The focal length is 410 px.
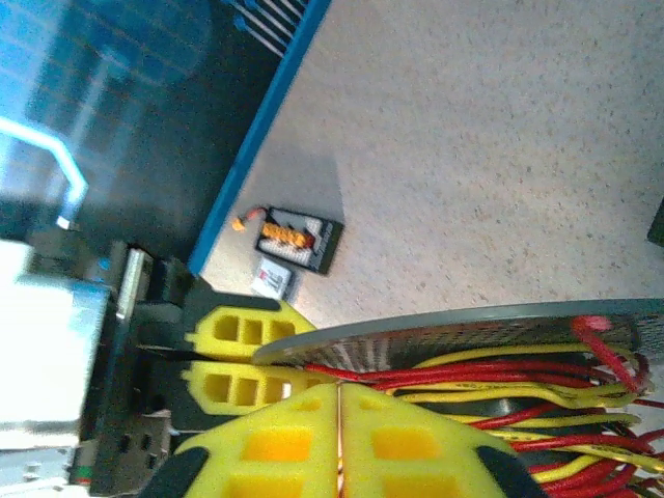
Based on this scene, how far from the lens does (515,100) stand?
1.259 feet

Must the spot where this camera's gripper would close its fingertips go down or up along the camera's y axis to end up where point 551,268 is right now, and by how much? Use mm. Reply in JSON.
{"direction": "up", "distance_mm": 23}

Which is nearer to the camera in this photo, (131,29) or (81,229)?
(131,29)

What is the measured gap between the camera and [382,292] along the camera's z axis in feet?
1.418

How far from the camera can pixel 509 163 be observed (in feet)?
1.220

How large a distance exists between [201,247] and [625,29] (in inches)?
25.49

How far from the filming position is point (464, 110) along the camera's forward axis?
1.378 ft

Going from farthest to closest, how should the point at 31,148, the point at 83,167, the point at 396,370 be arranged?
the point at 83,167 > the point at 31,148 > the point at 396,370

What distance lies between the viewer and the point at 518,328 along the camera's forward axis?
0.099 m

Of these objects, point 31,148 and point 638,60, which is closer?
point 638,60

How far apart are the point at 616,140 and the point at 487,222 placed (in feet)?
0.382

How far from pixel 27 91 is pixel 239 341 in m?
0.559

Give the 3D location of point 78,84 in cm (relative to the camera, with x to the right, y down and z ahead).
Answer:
(-34.8, -23.0, 54.8)

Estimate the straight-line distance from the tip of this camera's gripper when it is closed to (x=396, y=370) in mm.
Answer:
61

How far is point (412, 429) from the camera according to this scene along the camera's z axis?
0.231 feet

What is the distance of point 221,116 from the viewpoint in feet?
2.241

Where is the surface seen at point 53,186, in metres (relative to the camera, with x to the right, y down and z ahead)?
(-0.403, -0.096, 0.578)

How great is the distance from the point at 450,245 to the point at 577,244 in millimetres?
109

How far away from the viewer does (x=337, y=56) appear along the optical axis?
1.945 ft

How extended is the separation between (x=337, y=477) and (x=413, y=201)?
0.394 m

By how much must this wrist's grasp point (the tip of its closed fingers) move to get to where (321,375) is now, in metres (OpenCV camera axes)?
(-0.007, 0.016, 0.076)

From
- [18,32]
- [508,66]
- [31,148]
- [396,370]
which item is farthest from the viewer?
[31,148]

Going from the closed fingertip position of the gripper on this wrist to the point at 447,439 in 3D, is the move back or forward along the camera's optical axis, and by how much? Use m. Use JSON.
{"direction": "back", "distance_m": 0.028}

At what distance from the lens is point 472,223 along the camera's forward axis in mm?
382

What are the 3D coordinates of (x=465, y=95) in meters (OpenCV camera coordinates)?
(0.138, -0.165, 0.423)

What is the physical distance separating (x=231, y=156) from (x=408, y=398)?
0.653 meters

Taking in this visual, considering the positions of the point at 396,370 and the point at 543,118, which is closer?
the point at 396,370
